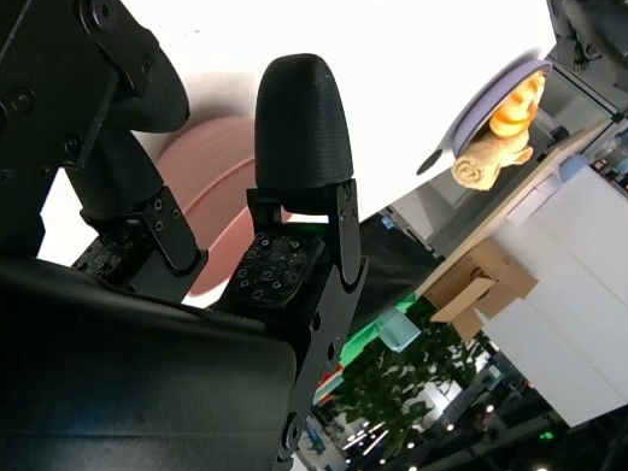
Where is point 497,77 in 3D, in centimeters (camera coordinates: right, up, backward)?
(27.9, 24.1, -72.0)

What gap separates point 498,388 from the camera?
400.9 cm

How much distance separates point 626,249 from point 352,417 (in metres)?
2.792

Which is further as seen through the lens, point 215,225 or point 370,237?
point 370,237

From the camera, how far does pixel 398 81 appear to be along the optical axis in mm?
491

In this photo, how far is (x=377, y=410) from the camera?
397.9cm

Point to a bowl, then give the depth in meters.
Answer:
(216, 172), 0.292 meters

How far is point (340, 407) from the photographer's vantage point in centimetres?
404.8

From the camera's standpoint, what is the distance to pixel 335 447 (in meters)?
4.213

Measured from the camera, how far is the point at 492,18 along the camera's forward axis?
1.724 ft

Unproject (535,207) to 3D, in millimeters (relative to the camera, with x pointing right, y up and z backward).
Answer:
(944, 118, -2023)

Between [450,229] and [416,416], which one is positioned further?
[416,416]

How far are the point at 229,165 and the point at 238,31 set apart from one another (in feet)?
0.257

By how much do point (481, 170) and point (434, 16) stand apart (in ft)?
1.028

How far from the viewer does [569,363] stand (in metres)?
2.267

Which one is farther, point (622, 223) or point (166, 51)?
point (622, 223)

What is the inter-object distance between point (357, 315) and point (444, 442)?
3610mm

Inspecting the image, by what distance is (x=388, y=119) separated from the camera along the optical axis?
553mm
